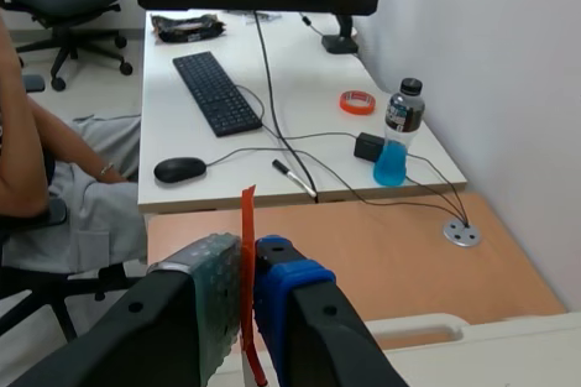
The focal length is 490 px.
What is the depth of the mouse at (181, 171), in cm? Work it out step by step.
Real size ~ 9.9 cm
Edge pixels: (155, 171), (205, 171)
Size in pixels = 205 - 155 = 50 px
Distance from the camera = focal length * real size / size in pixels = 490 * 9.9 / 50 = 97.0 cm
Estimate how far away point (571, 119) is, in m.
0.768
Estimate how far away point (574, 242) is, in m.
0.790
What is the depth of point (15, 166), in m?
0.885
